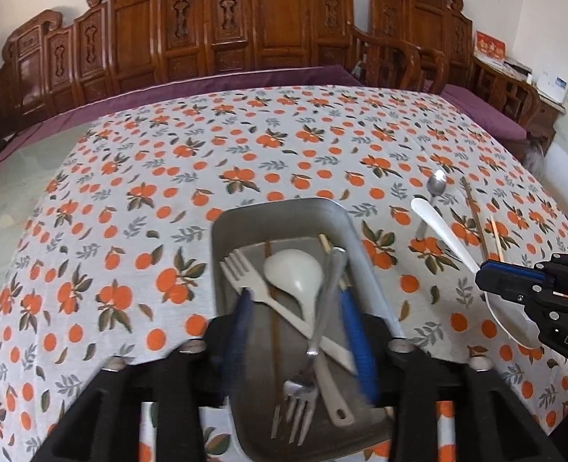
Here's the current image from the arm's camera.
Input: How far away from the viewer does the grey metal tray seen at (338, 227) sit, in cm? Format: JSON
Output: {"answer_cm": 26.2}
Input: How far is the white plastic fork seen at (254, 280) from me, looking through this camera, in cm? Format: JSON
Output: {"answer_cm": 23.1}
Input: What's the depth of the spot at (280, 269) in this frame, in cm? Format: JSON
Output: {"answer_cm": 23.6}
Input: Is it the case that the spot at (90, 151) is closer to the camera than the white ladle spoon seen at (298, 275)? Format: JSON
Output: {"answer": false}
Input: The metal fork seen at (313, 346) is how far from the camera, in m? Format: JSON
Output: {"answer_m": 0.200}
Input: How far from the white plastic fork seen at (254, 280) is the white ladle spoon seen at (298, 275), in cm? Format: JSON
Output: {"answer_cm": 3.9}
